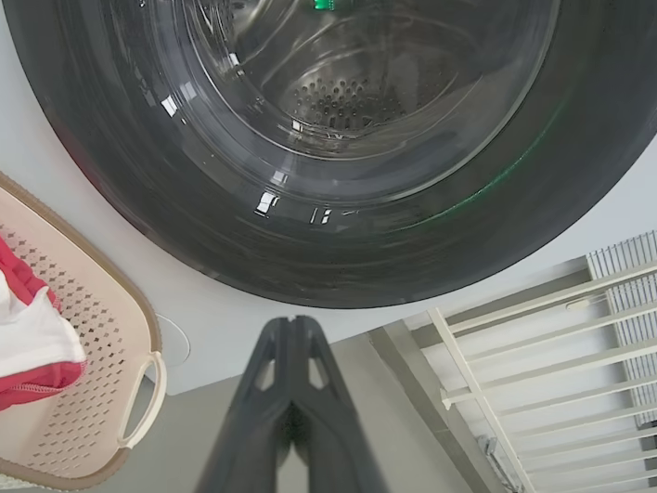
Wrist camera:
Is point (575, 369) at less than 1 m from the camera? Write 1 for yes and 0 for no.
0
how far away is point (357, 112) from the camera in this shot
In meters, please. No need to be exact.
0.40 m.
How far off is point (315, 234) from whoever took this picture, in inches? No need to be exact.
16 in.
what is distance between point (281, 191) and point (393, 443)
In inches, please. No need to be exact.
47 in.
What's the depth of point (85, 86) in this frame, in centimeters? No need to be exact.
33 cm.
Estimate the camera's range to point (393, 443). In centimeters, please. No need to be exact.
138 cm.
